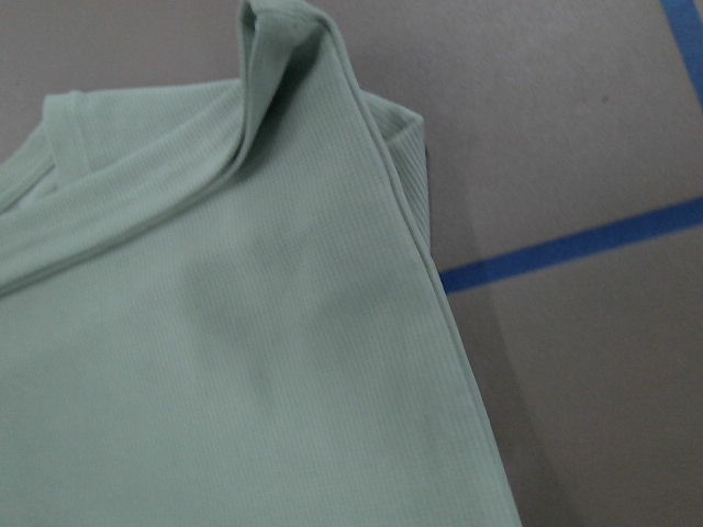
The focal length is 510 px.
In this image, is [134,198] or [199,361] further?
[134,198]

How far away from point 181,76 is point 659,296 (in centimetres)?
23.9

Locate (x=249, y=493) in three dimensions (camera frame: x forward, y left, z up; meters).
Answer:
(0.228, 0.046, -0.104)

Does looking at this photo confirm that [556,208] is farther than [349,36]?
No

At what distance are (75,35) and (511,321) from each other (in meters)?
0.283

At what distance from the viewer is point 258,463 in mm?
227

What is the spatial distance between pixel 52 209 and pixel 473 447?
251mm

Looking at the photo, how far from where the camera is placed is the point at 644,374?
18.4cm

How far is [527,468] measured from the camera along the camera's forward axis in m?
0.193

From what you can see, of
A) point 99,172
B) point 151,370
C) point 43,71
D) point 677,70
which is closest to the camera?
point 677,70

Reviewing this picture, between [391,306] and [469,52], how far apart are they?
11.2 centimetres

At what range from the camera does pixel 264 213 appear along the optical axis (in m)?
0.236

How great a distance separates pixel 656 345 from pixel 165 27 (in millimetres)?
272

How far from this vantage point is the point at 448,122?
0.704 feet

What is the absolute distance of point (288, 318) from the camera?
228 mm

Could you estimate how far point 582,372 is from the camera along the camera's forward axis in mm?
190

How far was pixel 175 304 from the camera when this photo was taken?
0.249 meters

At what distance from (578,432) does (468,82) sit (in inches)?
5.71

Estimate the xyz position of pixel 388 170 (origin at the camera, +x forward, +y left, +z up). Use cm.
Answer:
(21.1, -1.5, 3.8)

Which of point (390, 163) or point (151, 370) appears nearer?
point (390, 163)

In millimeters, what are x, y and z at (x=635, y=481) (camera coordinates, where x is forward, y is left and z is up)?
(182, -102, -79)

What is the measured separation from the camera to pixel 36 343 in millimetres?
277

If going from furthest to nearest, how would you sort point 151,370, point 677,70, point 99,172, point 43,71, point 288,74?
point 43,71, point 99,172, point 151,370, point 288,74, point 677,70
